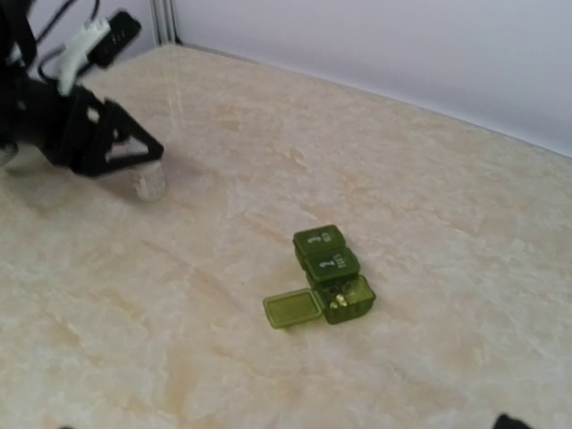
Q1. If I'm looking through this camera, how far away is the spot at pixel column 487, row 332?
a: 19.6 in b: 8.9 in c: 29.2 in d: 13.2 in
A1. d

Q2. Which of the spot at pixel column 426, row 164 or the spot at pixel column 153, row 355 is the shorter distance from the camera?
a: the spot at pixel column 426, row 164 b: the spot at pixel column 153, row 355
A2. b

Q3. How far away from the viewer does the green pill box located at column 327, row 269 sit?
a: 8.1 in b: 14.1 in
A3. b

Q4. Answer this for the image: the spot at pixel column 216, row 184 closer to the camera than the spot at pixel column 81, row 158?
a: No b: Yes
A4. a

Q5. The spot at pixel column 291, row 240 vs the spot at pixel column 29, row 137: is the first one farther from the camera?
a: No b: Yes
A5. b

